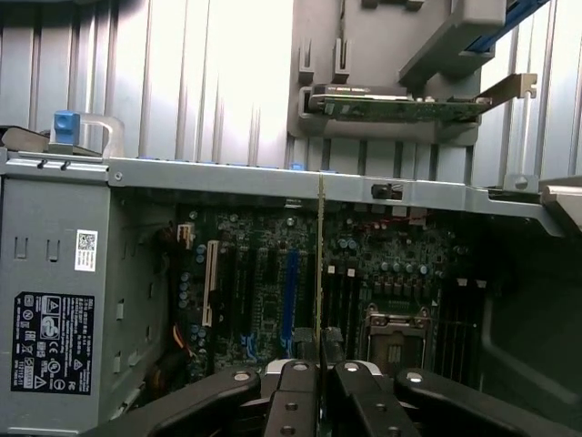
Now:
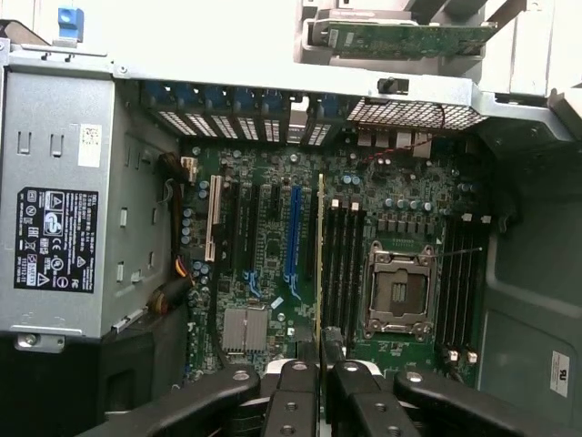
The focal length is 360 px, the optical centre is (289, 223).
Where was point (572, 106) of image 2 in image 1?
[564, 209]
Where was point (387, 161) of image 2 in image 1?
[384, 226]
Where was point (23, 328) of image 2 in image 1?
[19, 430]
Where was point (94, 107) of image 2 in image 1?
[90, 213]
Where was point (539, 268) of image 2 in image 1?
[533, 342]
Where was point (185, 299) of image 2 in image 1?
[182, 369]
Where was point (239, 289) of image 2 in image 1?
[236, 351]
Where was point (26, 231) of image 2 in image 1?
[23, 335]
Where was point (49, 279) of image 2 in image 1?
[46, 382]
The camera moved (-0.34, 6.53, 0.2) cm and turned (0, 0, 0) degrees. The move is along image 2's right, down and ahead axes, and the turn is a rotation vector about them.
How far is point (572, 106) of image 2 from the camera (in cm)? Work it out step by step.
Same point in image 1: (564, 209)
Lens distortion: small
With the camera's turn undone = (564, 209) rotated by (0, 0, 0) degrees = (564, 209)
Parallax in y = 209 - 106 = 103 px
Pixels from centre = 209 - 223 = -14 px
Depth = (focal length * move down - pixels from centre * move ahead) / parallax = (360 * 6.53 - (-14) * 0.2) / 103 = (2350.8 - (-2.8)) / 103 = 2353.6 / 103 = 22.9 cm
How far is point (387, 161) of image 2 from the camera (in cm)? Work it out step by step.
Same point in image 1: (384, 226)
Lens distortion: small
With the camera's turn undone = (384, 226) rotated by (0, 0, 0) degrees = (384, 226)
Parallax in y = 226 - 161 = 65 px
Pixels from centre = 226 - 223 = 3 px
Depth = (focal length * move down - pixels from centre * move ahead) / parallax = (360 * 6.53 - 3 * 0.2) / 65 = (2350.8 - 0.6) / 65 = 2350.2 / 65 = 36.2 cm
